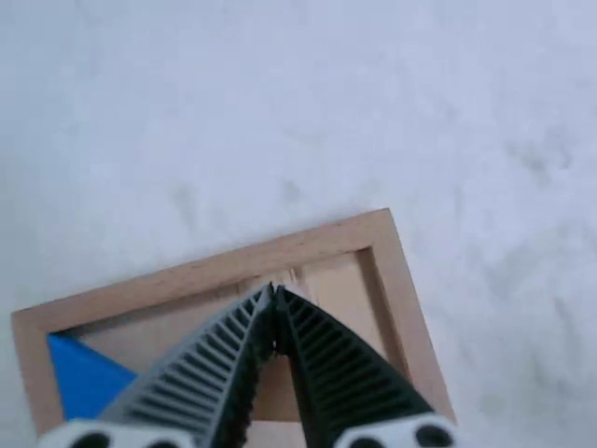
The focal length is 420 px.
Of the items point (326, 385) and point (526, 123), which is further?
point (526, 123)

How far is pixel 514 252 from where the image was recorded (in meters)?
0.124

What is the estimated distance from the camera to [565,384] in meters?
0.122

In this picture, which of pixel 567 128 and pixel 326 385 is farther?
pixel 567 128

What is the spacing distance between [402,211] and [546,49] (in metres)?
0.062

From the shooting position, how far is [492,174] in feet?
0.407

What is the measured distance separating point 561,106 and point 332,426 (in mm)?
109

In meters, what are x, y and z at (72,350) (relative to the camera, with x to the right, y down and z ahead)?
(-0.061, 0.037, 0.120)

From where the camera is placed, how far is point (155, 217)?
12.7cm

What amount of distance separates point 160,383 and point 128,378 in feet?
0.124

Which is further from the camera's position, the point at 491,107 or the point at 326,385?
the point at 491,107

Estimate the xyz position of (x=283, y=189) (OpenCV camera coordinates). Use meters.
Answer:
(-0.002, -0.009, 0.127)

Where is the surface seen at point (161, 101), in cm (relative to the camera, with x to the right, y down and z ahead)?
(-3.8, -3.6, 12.9)

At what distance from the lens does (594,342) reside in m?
0.122

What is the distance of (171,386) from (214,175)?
6.1 centimetres

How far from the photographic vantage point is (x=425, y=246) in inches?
4.89

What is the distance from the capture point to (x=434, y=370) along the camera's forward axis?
11.8 cm

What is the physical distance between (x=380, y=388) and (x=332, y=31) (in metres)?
0.100

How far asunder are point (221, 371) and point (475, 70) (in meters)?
0.108

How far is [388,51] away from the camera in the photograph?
12.7cm

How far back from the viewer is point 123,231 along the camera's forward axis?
12.7 cm
